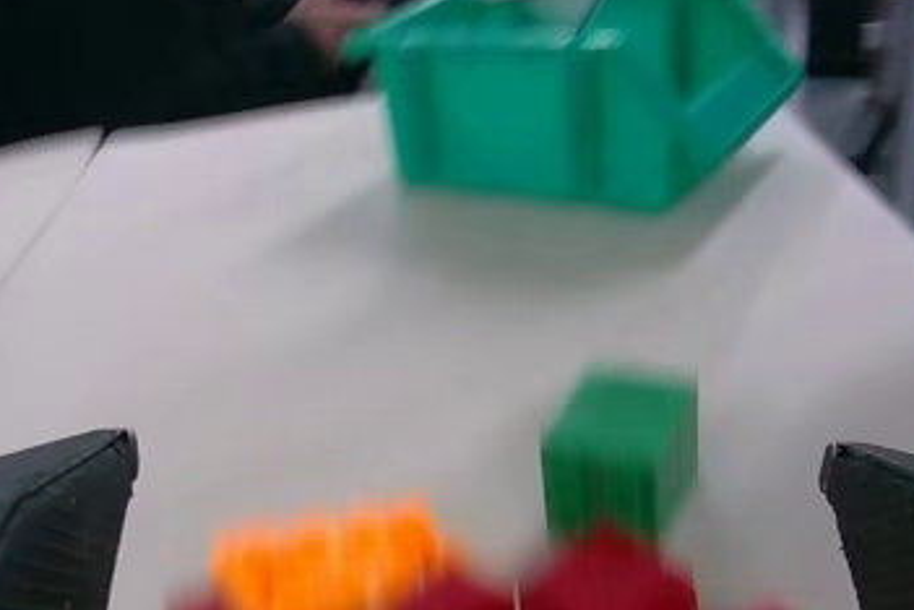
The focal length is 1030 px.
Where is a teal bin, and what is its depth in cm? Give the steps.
Position in the image: (587, 84)
Edges: (383, 97), (799, 83)
Span in the image = sqrt((799 - 383)**2 + (97 - 83)**2) = 416 px
True span ~ 18.6 cm
Distance = focal length * true span / span in the image = 1030 * 18.6 / 416 = 46.1 cm
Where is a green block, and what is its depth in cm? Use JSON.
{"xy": [618, 454], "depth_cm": 24.4}
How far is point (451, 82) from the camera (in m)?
0.46
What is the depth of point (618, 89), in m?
0.41
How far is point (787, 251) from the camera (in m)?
0.41
